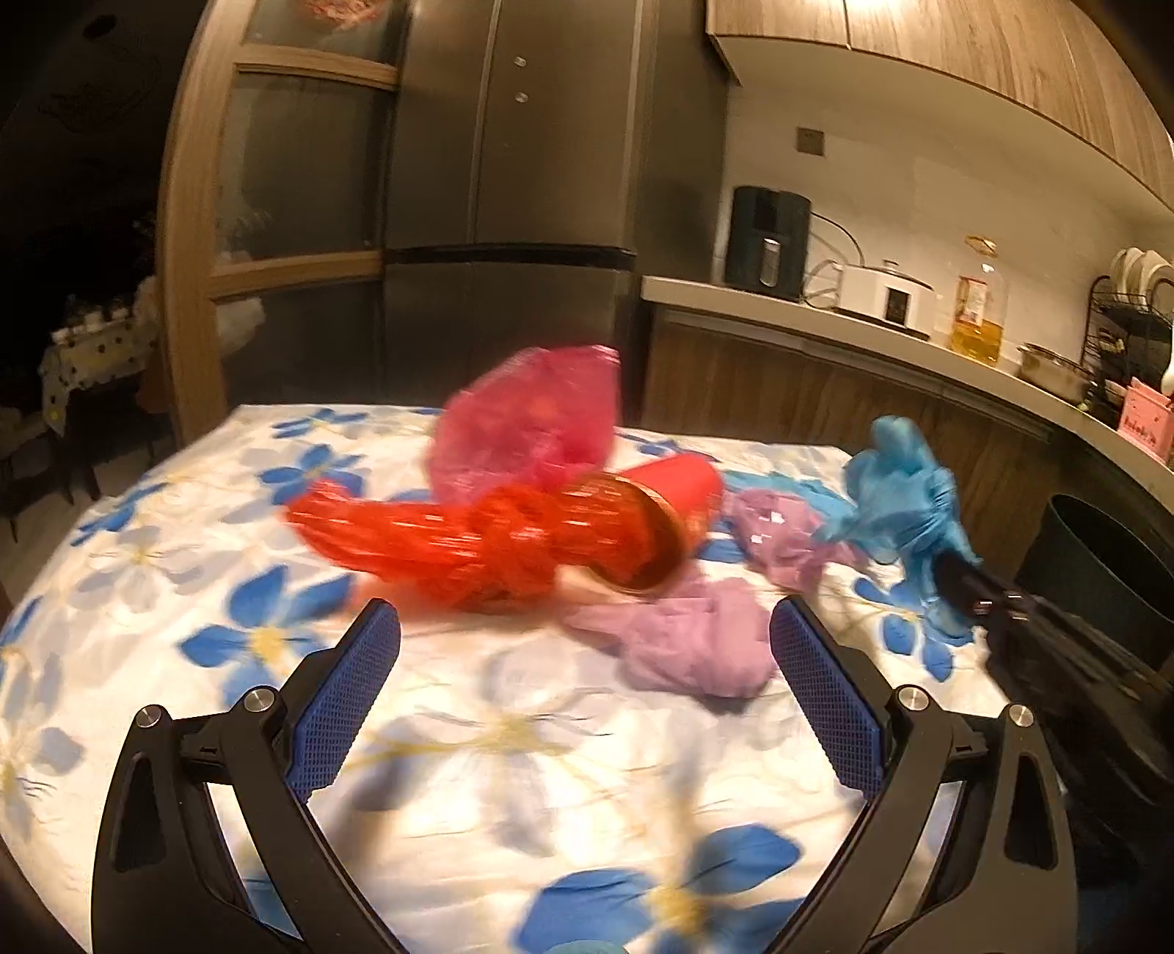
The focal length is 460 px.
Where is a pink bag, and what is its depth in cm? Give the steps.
Pixel: (536, 422)
Edge pixels: (434, 436), (617, 408)
Span in the image = √((617 - 434)² + (436 - 408)²) = 185 px
True span ≈ 10.5 cm
Depth = focal length × true span / span in the image = 460 × 10.5 / 185 = 26.1 cm
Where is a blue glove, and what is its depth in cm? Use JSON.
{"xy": [902, 518], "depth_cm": 15.3}
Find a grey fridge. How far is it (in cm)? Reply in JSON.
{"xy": [560, 137], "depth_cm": 68.7}
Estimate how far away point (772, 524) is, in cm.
24.9
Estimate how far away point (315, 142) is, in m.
0.786
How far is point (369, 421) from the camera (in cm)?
42.0
